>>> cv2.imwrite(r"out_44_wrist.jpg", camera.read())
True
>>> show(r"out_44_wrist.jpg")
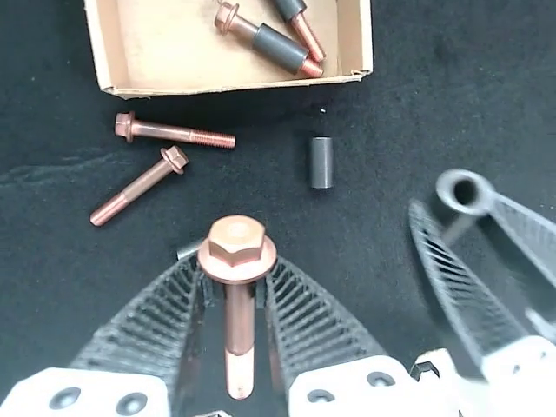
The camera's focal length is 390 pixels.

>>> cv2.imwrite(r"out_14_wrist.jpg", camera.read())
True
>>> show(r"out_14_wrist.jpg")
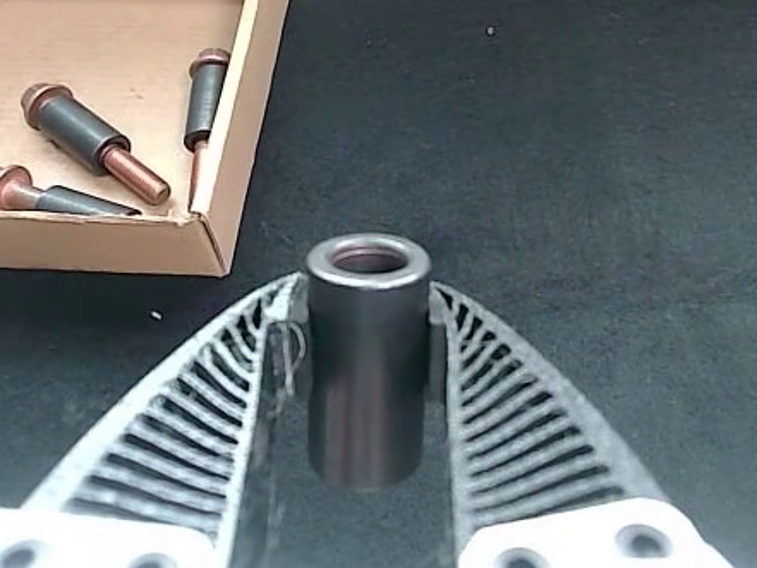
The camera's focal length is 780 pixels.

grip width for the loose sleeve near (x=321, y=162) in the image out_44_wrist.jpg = 1.5 cm
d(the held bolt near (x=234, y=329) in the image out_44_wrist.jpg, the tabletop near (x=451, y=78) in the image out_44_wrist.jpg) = 23.0 cm
